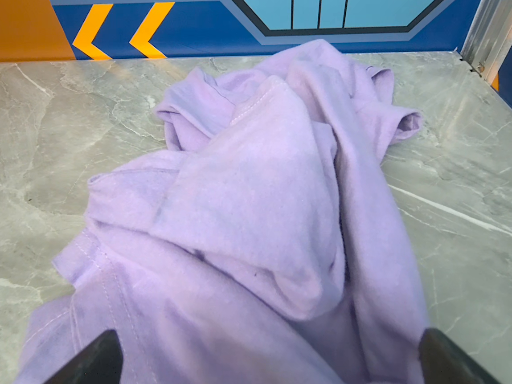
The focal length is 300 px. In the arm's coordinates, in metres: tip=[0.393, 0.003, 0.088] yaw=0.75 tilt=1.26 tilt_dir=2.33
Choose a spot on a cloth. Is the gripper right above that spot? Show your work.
Cloth: pixel (240, 256)
Where the gripper would land: (270, 376)
Offset right in the image ~ -0.012 m
Offset up in the image ~ 0.034 m
Image right, in the arm's axes = (cos(yaw), sin(yaw)) = (cos(0.75), sin(0.75)) = (0.732, 0.682)
Image up, in the arm's axes = (-sin(yaw), cos(yaw)) = (-0.682, 0.732)
Move = offset right * image right + offset up * image up = -0.012 * (0.732, 0.682) + 0.034 * (-0.682, 0.732) = (-0.032, 0.017) m
Goal = tip + move = (0.393, 0.003) + (-0.032, 0.017) = (0.361, 0.020) m
Distance to move = sqrt((-0.032)**2 + 0.017**2) = 0.036 m
Lined up (within 0.02 m)? 0.036 >= 0.02, so no
